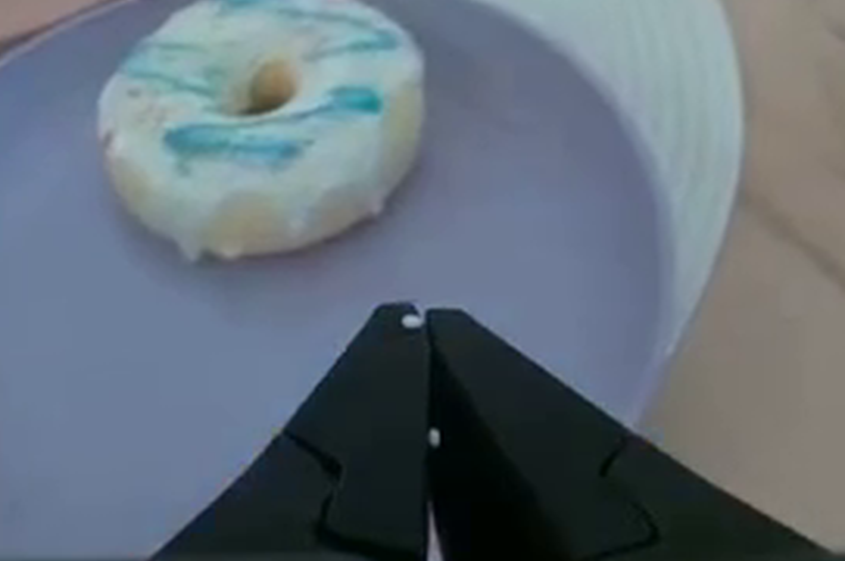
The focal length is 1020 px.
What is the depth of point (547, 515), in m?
0.064
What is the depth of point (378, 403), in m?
0.082
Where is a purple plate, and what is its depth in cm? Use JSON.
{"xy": [48, 378], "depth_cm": 23.2}
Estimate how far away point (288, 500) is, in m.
0.066
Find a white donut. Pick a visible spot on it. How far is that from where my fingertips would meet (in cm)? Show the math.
Where the fingertips would meet: pixel (421, 345), depth ≈ 10.9 cm
White donut: pixel (291, 166), depth ≈ 22.9 cm
Ahead = object depth - fingertip depth = 22.9 - 10.9 = 12.0 cm
Right of the fingertips ≈ -1.8 cm
Down from the fingertips ≈ -2.0 cm
Straight-line distance = sqrt(ahead^2 + right^2 + down^2) = sqrt(12.0^2 + (-1.8)^2 + (-2.0)^2) = 12.3 cm
